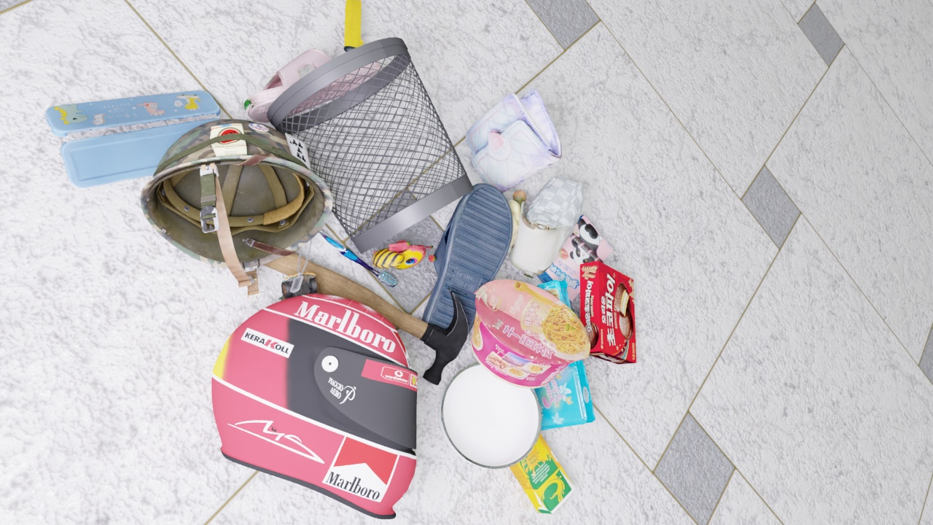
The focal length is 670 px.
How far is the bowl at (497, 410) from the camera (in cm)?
98.5
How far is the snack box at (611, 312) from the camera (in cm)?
115.3
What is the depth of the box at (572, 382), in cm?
109.7
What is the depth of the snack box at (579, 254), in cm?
118.4
